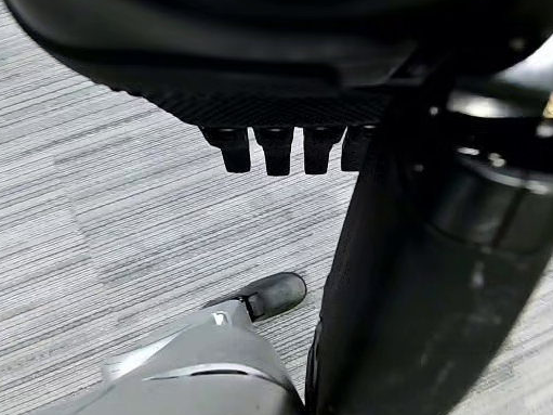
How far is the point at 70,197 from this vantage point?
0.608 metres

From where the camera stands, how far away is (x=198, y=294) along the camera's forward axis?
23.49 inches

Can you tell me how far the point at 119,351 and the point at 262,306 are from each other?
0.261 metres

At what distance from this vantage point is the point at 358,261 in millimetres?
60

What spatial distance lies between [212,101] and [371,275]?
52 mm

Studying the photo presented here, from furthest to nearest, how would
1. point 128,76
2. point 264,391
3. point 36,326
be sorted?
point 36,326 > point 264,391 > point 128,76

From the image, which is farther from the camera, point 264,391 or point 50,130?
point 50,130

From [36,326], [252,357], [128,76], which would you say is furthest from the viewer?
[36,326]

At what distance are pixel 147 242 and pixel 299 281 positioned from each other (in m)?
0.282

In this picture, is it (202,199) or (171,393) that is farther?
(202,199)

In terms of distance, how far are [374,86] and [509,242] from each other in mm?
34

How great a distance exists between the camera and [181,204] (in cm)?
61.2

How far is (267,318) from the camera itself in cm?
58.4

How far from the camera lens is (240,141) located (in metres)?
0.133

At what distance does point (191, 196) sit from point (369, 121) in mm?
564

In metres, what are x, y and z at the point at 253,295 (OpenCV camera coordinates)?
(-0.039, 0.151, 0.566)

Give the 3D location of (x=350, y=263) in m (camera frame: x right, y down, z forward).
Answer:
(0.014, 0.011, 0.063)

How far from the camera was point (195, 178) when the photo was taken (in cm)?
61.7

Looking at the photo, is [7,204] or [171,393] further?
[7,204]

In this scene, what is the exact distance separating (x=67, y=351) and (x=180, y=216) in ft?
0.969

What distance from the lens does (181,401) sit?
0.323 feet

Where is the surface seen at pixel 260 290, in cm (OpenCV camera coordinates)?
(-2.8, 14.7, 57.5)

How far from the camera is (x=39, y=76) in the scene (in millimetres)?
630
